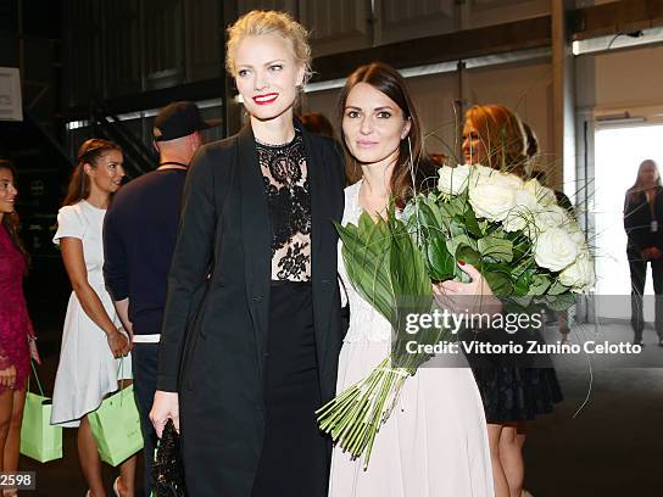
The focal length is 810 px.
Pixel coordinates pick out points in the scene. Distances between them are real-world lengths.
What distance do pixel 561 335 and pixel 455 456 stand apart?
575 millimetres

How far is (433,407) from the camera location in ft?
6.45

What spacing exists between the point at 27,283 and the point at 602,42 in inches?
381

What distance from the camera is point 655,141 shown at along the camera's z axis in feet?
23.6

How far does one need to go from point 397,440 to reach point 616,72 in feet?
20.2

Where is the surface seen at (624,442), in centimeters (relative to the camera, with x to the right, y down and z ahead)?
(165, 110, 458)

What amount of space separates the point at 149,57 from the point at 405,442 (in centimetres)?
1087

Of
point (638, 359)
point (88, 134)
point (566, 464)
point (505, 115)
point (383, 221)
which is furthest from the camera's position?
point (88, 134)

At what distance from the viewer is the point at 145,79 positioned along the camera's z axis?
12.0 m

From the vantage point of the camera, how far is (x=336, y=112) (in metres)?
2.24

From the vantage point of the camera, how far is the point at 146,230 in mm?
3027

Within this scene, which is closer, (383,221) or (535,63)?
(383,221)

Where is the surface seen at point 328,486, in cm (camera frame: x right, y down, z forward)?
(-1, 63, 213)

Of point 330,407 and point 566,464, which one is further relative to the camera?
point 566,464

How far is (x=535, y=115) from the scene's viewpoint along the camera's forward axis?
763cm

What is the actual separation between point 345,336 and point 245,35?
820 mm

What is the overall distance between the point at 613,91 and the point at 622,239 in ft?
4.46

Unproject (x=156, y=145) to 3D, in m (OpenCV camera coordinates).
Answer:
(-0.70, -0.41, 3.24)

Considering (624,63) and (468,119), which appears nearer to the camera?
(468,119)

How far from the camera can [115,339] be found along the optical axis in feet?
11.5

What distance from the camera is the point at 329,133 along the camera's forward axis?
321 cm

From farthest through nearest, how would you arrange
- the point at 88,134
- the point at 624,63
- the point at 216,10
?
the point at 88,134 > the point at 216,10 > the point at 624,63

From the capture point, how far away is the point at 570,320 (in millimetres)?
2041
